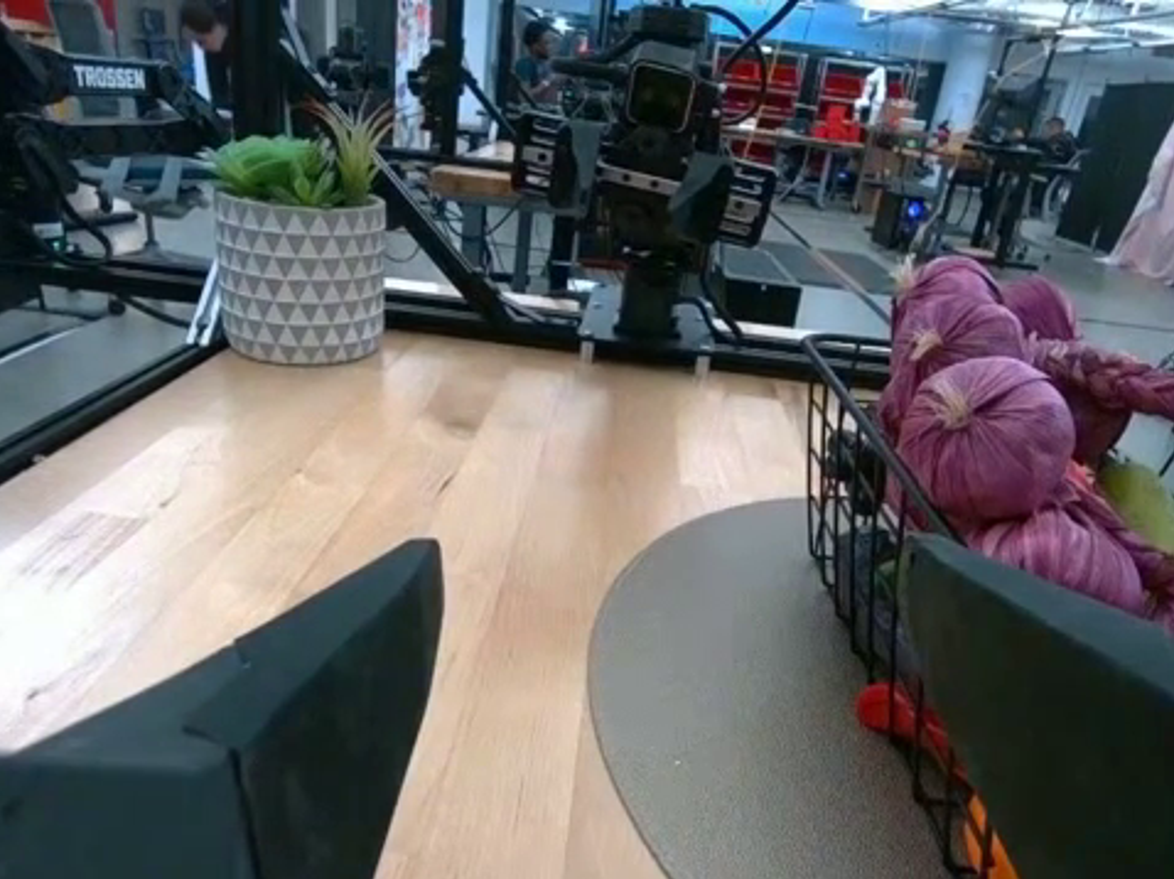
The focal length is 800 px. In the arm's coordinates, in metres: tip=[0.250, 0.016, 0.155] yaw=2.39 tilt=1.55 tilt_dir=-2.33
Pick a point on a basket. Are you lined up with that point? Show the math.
Basket: at (855, 477)
Going straight down, the gripper lands: below the picture
Gap right in the picture: about 0.118 m
Gap up in the picture: about 0.255 m
Picture right, in the arm's axes = (cos(yaw), sin(yaw)) = (cos(2.39), sin(2.39)) = (-0.731, 0.683)
Picture up, in the arm's axes = (-sin(yaw), cos(yaw)) = (-0.683, -0.731)
Move = gap right * picture right + gap up * picture up = 0.118 * (-0.731, 0.683) + 0.255 * (-0.683, -0.731) = (-0.260, -0.106) m
Target = tip + move = (0.250, 0.016) + (-0.260, -0.106) = (-0.010, -0.090) m
Distance to move = sqrt((-0.260)^2 + (-0.106)^2) = 0.281 m
Lined up (within 0.02 m)? 0.281 >= 0.02, so no
